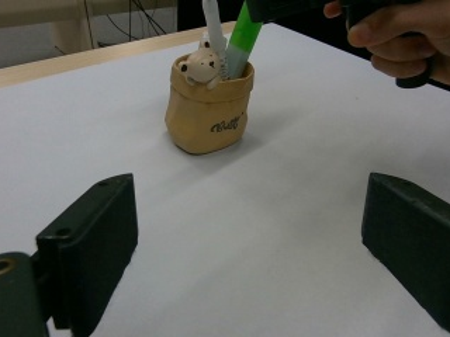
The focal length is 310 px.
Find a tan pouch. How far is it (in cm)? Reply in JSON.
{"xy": [207, 113], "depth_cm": 27.3}
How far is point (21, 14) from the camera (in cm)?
134.6
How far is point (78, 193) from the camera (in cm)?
25.3
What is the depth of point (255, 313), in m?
0.20
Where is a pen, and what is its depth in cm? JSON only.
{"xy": [245, 31], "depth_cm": 27.7}
